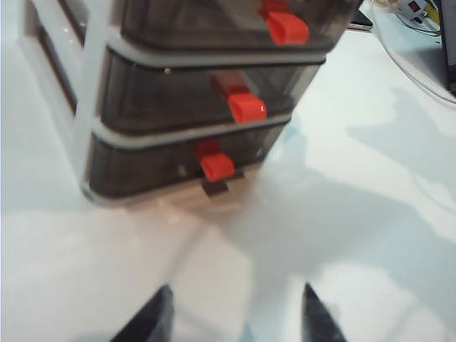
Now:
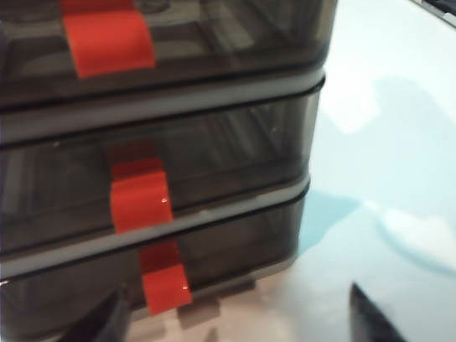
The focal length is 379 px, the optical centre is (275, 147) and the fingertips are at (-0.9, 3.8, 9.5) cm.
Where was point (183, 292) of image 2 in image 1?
[231, 168]
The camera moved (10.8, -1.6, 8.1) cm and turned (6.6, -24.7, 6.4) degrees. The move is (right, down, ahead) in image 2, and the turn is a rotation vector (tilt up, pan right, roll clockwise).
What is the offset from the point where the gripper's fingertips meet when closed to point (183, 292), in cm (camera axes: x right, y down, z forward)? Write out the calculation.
In image 1: (231, 168)
Lens distortion: small
Corrected for the turn = (231, 168) rotated by (-6.6, 24.7, -6.4) degrees = (405, 210)
Shift in x = 405 − 183 = 222 px
Pixels from centre = 405 − 275 = 130 px
Depth = (focal length × move right − pixels from centre × move ahead) / shift = (379 × 10.8 − 130 × 8.1) / 222 = (4093.2 − 1053) / 222 = 3040.2 / 222 = 13.7 cm
Right of the camera = (x − centre x) × depth / focal length = (183 − 275) × 13.7 / 379 = -3.3 cm
Down from the camera = (y − centre y) × depth / focal length = (292 − 147) × 13.7 / 379 = 5.2 cm
Offset = (right, down, depth) − fingertips = (-3.3, 5.2, 13.7) − (-0.9, 3.8, 9.5) = (-2.4, 1.4, 4.2) cm
Between the fingers? no
